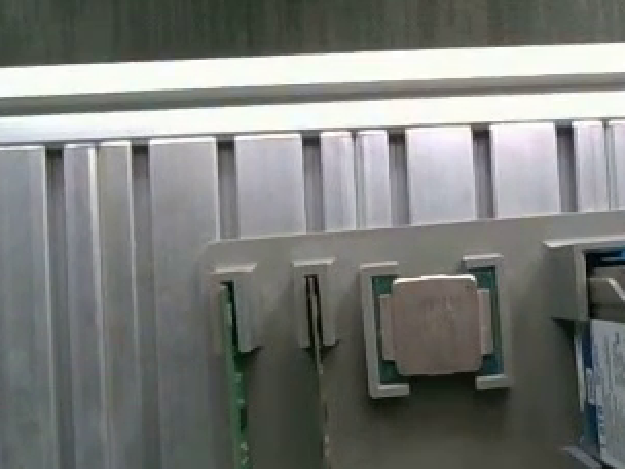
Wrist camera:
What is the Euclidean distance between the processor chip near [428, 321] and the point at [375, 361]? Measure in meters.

0.029 m.

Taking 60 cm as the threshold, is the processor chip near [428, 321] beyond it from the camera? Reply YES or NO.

NO.

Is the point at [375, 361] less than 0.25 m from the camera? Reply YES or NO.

NO.

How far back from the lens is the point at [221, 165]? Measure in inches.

15.2 in.

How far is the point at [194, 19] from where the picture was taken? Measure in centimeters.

124.2 cm.

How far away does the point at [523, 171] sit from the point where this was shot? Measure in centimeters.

37.6 cm.

